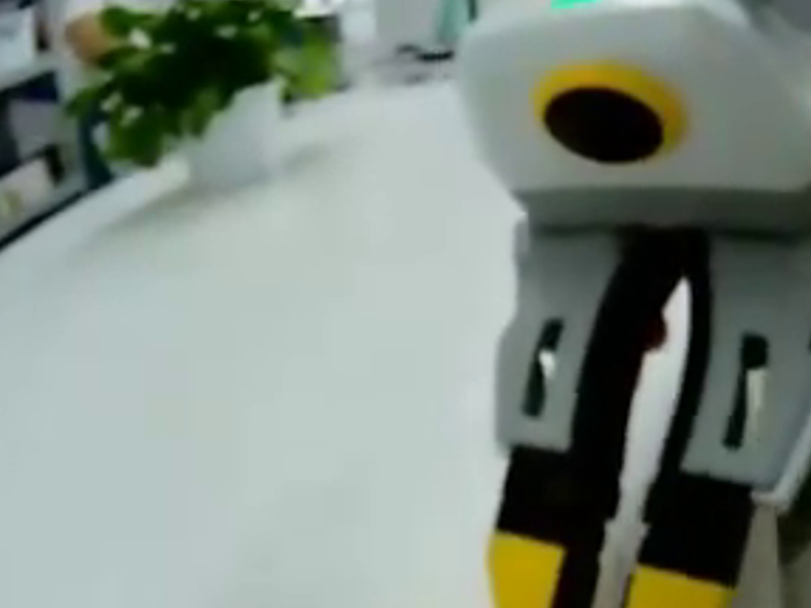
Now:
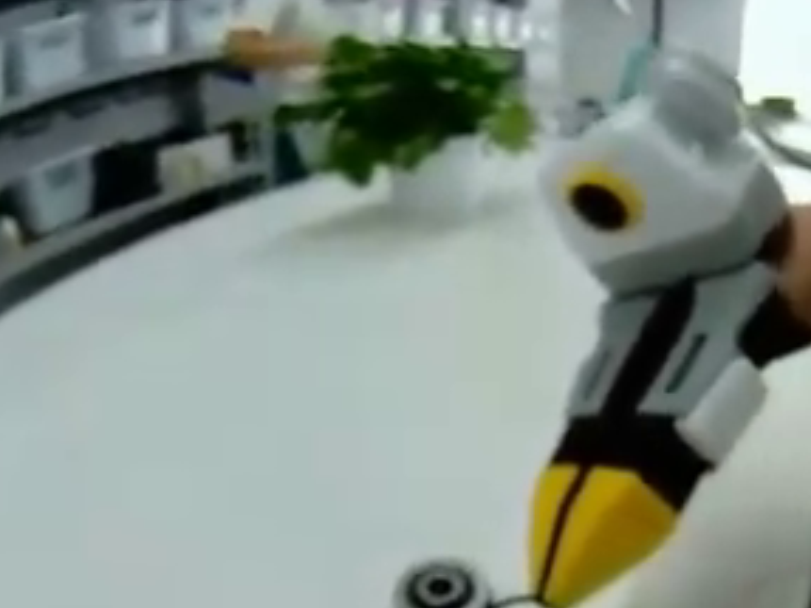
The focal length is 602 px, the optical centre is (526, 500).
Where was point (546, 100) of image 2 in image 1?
[364, 58]
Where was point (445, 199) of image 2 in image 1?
[242, 160]
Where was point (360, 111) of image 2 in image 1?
[138, 83]
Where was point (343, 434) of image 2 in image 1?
[109, 457]
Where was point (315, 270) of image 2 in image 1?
[104, 268]
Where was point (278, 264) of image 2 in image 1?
[69, 273]
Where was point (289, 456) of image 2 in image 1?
[50, 504]
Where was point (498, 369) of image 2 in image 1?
[297, 325]
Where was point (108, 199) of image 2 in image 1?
out of view
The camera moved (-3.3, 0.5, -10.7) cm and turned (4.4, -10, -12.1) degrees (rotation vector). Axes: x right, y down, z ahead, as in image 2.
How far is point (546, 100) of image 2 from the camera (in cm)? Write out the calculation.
In image 1: (364, 58)
Lens distortion: too large to triangulate
Depth ≈ 380.7 cm
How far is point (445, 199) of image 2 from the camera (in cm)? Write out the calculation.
In image 1: (242, 160)
Lens distortion: too large to triangulate
Depth ≈ 79.6 cm
